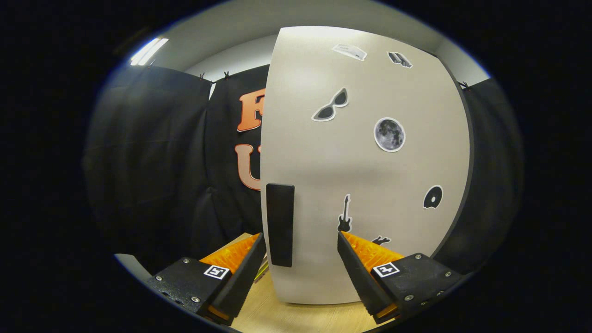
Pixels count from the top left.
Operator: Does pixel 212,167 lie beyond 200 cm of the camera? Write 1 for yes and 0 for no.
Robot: 0
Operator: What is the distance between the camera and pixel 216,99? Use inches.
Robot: about 34.3 in
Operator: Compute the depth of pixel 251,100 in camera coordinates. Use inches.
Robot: about 34.0 in
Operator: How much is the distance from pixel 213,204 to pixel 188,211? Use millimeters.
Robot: about 205 mm
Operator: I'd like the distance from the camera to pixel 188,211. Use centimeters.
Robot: about 74.1 cm
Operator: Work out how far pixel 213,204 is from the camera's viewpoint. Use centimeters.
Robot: about 91.3 cm
